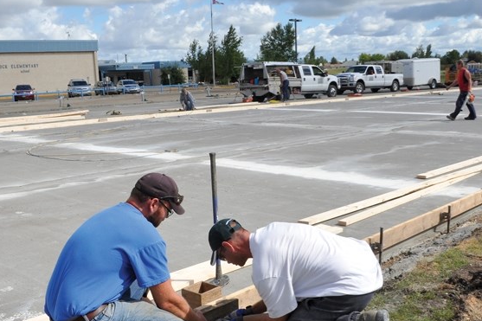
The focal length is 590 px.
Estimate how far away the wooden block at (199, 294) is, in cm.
491.4
